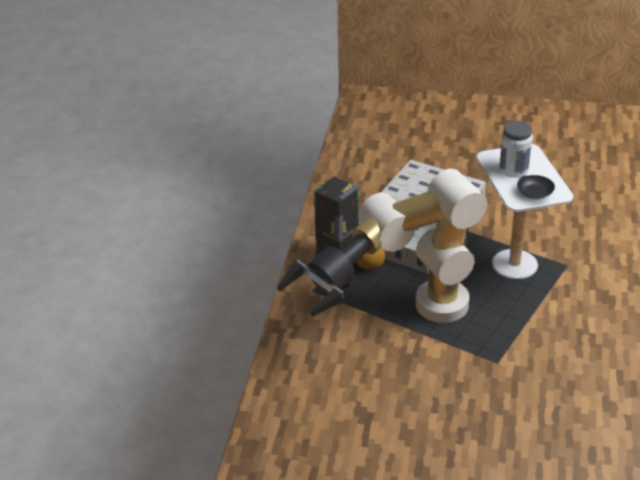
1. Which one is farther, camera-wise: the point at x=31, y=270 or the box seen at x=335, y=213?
My answer is the point at x=31, y=270.
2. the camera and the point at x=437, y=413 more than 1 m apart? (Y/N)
Y
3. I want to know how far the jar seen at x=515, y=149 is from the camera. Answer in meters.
I'd say 2.46 m.
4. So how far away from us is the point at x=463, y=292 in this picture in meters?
About 2.55 m from the camera.
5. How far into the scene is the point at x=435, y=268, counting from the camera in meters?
Somewhere near 2.45 m.
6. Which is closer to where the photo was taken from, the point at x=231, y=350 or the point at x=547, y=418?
Going with the point at x=547, y=418.
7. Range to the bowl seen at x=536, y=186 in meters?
The camera is 2.48 m from the bowl seen at x=536, y=186.
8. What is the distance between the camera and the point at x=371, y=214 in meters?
2.44 m or so.
